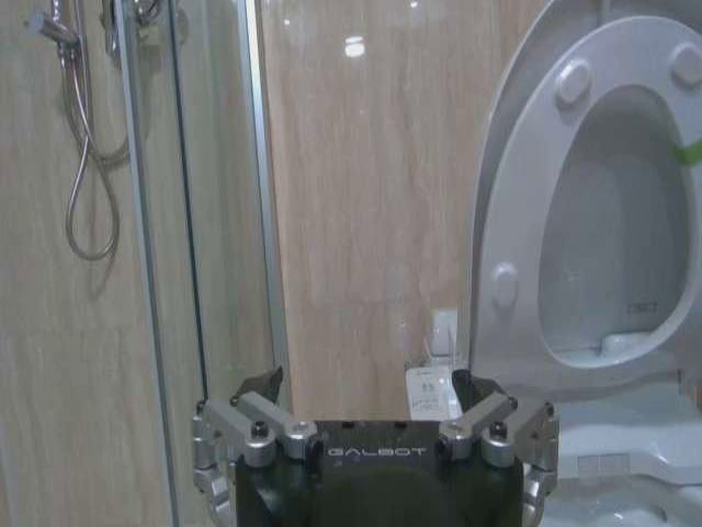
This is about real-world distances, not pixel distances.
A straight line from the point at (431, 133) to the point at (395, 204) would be 6 inches long.
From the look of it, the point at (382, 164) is 36 inches from the camera.
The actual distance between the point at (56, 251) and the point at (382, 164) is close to 36 inches.
